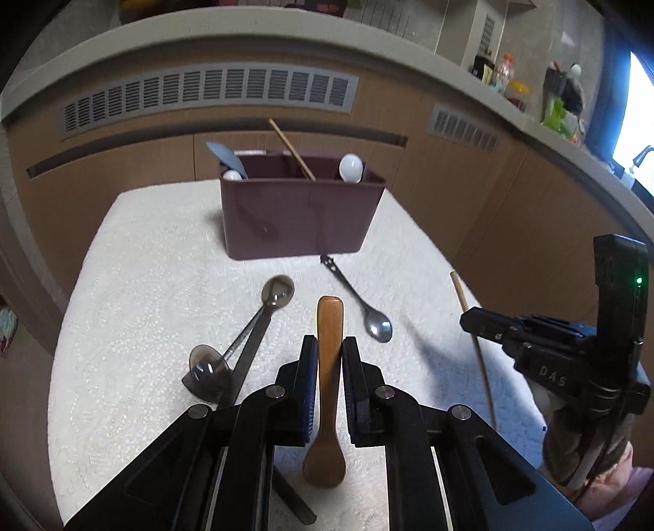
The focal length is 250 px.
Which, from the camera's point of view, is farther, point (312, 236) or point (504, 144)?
point (504, 144)

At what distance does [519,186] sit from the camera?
1.876 feet

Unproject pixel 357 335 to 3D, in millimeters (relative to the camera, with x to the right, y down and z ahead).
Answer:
(30, 60, 248)

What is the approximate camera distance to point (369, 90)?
0.382 meters

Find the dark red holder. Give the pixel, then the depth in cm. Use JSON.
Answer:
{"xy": [301, 215], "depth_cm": 26.7}

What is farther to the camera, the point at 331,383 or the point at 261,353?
the point at 261,353

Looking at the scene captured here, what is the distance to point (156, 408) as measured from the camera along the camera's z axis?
5.92 inches

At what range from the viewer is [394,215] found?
0.442 m

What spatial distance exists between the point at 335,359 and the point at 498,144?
792mm

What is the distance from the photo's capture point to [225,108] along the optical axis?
0.334 m

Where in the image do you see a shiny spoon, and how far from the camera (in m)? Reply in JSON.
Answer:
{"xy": [362, 302], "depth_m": 0.273}

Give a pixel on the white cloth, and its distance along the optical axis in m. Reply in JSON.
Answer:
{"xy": [135, 286], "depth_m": 0.224}

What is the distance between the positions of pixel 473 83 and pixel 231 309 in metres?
0.651

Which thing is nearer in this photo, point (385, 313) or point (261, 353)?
point (261, 353)

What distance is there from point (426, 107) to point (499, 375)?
53.0 cm

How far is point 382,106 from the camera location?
41.3 cm

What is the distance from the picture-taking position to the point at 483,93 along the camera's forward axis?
39.0 cm

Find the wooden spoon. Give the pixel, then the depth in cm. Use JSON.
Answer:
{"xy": [327, 392], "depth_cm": 11.7}

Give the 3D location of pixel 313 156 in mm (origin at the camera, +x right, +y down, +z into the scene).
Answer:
(-19, -154, 296)

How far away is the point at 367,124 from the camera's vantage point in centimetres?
43.6

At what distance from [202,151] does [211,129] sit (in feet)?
0.145
